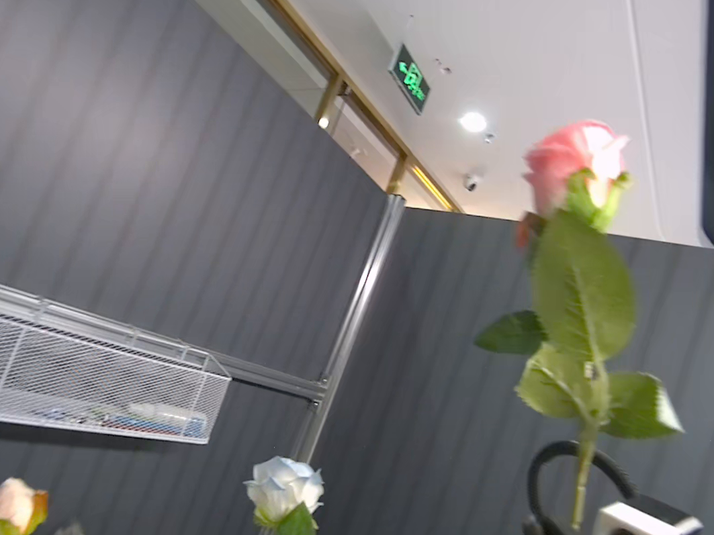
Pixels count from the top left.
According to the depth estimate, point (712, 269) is 78.3 cm from the camera.
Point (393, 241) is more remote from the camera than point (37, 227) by 57.3 cm.
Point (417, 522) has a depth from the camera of 88.6 cm.
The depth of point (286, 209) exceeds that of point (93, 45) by 31.7 cm.
